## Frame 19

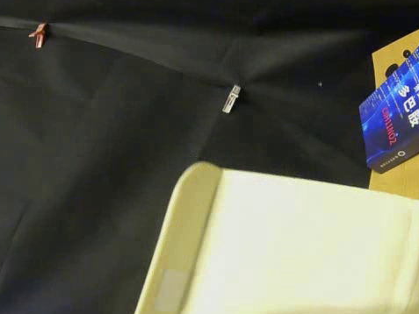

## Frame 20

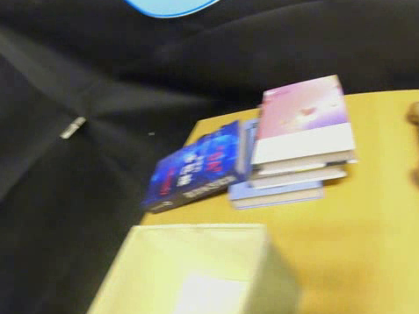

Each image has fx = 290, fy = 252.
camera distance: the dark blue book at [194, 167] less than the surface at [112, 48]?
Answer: Yep
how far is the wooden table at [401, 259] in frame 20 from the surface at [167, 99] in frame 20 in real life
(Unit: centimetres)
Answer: About 82.7 centimeters
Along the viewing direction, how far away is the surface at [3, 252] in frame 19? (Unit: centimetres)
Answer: About 62.9 centimeters
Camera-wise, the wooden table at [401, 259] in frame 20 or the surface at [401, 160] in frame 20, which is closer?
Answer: The wooden table at [401, 259] in frame 20
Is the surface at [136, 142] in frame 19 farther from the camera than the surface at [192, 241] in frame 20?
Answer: Yep
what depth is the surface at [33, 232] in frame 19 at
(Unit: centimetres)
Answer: About 66.9 centimeters
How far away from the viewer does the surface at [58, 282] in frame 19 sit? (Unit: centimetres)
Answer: About 63.5 centimeters
